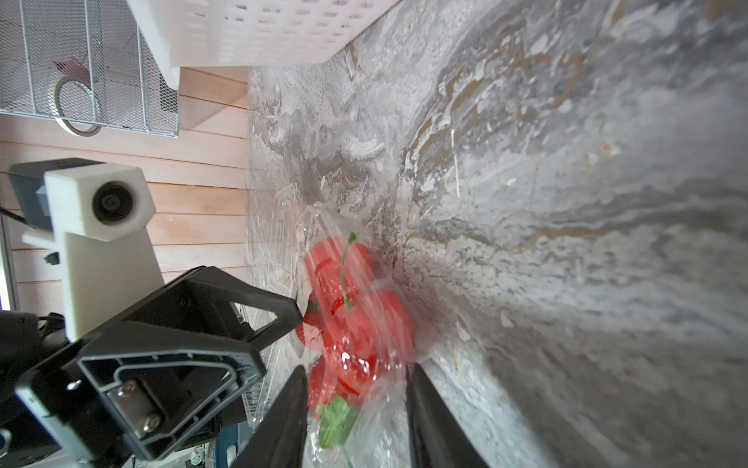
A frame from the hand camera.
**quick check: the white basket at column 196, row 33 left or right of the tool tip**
left

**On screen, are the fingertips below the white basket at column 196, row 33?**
yes

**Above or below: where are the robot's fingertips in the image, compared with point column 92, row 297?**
below

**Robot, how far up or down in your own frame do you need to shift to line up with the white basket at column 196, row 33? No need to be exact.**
11 centimetres up

